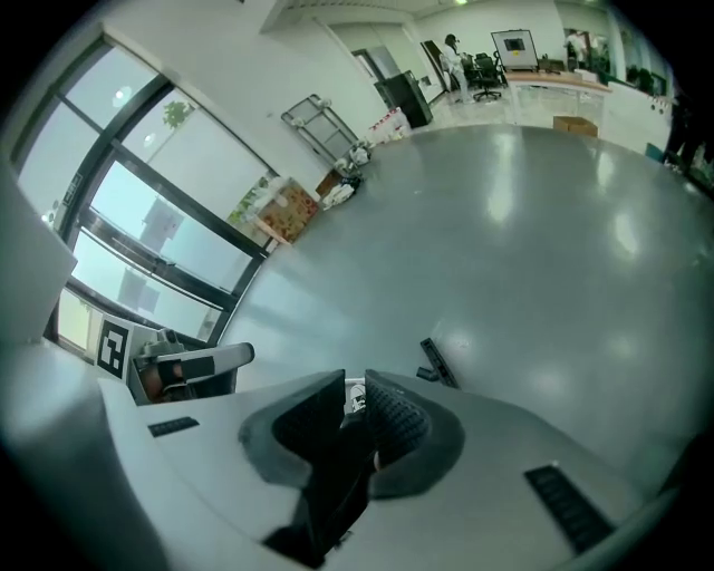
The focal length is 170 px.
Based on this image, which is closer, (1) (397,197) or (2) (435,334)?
(2) (435,334)

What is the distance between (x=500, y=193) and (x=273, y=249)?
7.714 ft

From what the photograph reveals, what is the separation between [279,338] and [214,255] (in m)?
1.410

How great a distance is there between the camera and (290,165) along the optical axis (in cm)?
168.5

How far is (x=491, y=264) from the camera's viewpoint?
59.6 cm

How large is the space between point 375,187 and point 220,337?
2.573 meters

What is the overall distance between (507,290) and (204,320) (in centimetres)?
278.2

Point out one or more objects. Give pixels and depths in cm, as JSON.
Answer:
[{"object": "nozzle", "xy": [437, 363], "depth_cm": 53.7}]

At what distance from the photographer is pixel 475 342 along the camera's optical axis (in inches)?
20.29

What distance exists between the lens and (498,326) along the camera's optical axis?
49.3 centimetres

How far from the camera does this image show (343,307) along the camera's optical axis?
37.32 inches

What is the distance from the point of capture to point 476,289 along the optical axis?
59.4 cm

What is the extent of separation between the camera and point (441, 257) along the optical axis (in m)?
0.751

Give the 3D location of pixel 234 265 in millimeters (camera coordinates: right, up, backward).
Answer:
(-1505, 267, -1822)

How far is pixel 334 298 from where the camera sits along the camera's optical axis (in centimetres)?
101.9

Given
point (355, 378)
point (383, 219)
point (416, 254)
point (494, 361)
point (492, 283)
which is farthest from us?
point (383, 219)

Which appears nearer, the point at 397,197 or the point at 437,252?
the point at 437,252

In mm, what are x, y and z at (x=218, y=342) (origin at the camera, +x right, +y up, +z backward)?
(-1857, -742, -1837)
